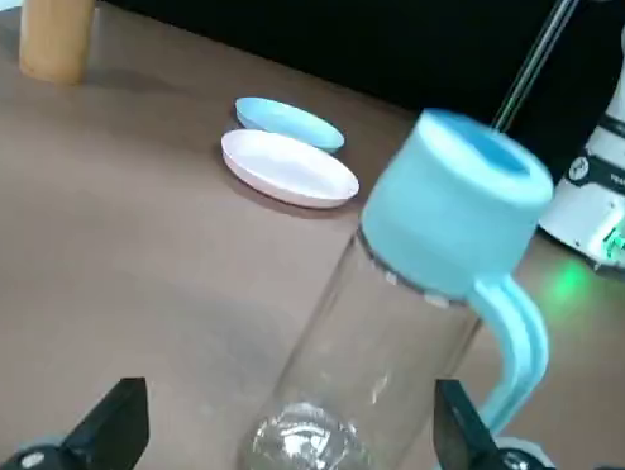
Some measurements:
> To drag a selection box from the center of the handle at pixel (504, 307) to the center of the lid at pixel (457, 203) in top-origin pixel coordinates, would the y displacement be positive or negative?
negative
> If this photo were flipped left to right, which half would the lid appear in, left or right?
left
